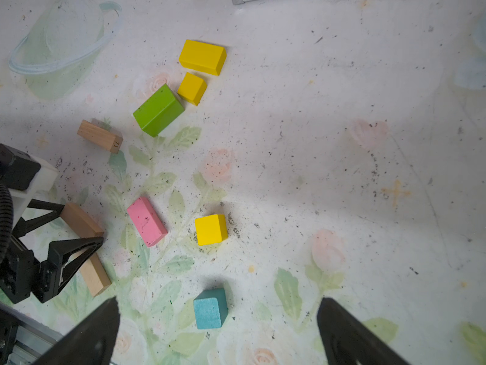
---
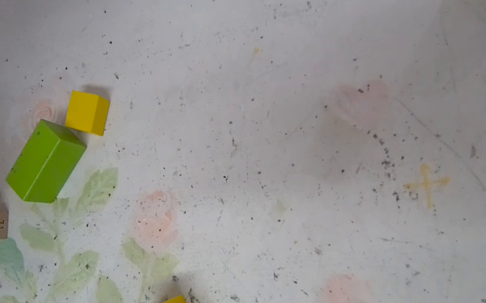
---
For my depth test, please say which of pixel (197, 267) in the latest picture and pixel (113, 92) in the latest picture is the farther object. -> pixel (113, 92) in the latest picture
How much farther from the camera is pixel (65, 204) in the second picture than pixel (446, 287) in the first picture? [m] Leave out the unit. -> 0.069
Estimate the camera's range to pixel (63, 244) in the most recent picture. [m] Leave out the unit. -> 0.278
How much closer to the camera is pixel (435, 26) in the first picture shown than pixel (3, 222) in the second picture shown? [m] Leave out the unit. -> 0.042
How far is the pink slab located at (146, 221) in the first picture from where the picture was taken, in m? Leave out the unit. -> 0.260
